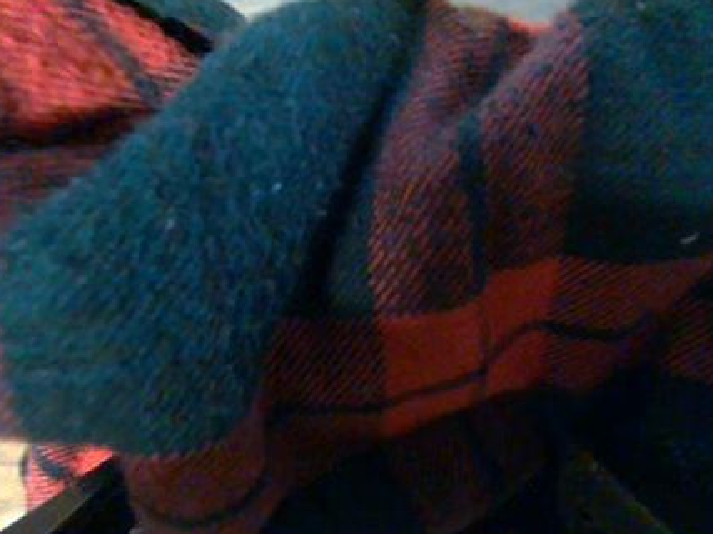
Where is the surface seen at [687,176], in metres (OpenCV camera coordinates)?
(0.041, -0.011, 0.067)

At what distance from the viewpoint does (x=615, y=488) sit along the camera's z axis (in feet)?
0.222

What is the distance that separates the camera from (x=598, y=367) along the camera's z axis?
7.9 cm

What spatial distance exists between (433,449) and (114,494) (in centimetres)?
4.3

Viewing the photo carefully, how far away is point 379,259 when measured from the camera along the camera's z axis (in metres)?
0.062

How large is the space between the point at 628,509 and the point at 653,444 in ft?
0.055

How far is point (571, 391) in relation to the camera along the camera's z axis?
81 mm

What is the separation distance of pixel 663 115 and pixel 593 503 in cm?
5.0

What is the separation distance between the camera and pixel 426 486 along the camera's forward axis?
0.073m

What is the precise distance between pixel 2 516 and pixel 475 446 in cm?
18.3

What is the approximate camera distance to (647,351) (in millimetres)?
80

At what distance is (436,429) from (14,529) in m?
0.053

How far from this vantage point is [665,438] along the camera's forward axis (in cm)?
7.7

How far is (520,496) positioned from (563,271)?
36 millimetres

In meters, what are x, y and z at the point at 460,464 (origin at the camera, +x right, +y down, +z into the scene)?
(0.014, 0.027, 0.075)

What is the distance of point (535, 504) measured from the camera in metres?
0.086

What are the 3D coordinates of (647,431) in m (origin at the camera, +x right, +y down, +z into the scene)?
(0.042, 0.024, 0.077)

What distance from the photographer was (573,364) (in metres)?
0.079
